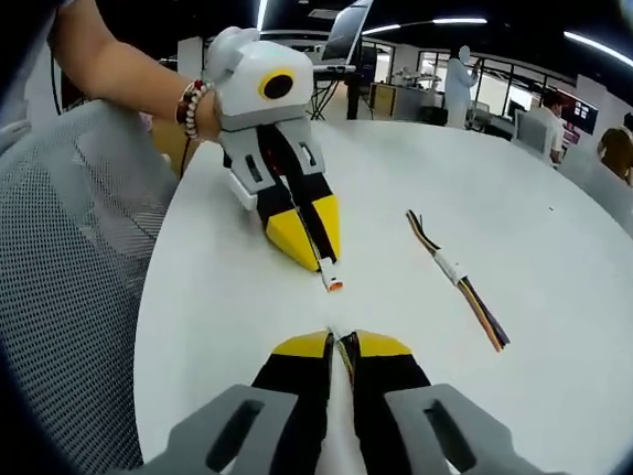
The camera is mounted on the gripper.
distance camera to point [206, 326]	132 mm
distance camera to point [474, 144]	535 mm
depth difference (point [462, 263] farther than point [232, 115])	25 mm
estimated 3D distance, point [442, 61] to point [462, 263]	6730 mm
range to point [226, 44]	117 mm
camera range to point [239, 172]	164 mm
